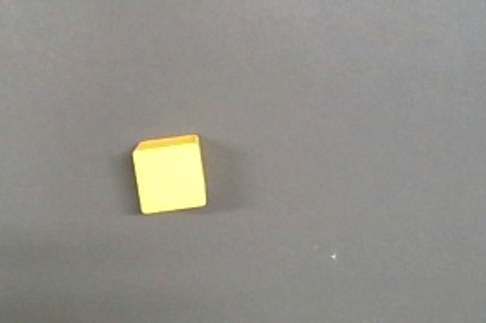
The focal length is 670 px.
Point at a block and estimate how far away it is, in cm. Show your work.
Pixel: (170, 177)
Edges: (133, 179), (205, 170)
Size in the image = √((205 - 133)² + (179 - 170)²) = 73 px
Real size ≈ 5.6 cm
Distance = focal length · real size / size in the image = 670 · 5.6 / 73 = 51.4 cm
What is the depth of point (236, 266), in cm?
57.4
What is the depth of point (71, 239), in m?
0.574
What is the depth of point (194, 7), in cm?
54.8
